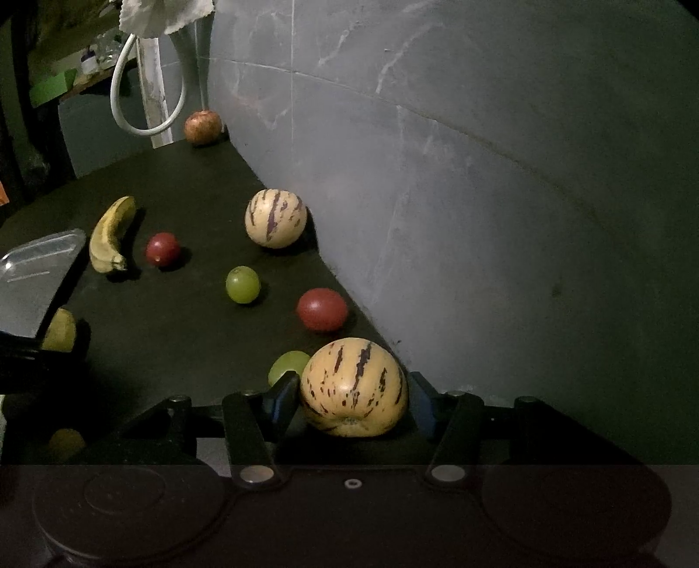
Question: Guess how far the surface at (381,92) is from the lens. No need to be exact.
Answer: Approximately 0.13 metres.

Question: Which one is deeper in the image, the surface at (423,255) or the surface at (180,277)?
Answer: The surface at (180,277).

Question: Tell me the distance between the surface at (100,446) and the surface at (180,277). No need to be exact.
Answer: Approximately 0.22 metres.

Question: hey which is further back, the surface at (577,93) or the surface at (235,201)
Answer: The surface at (235,201).

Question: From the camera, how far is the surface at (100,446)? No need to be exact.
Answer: Approximately 0.05 metres.

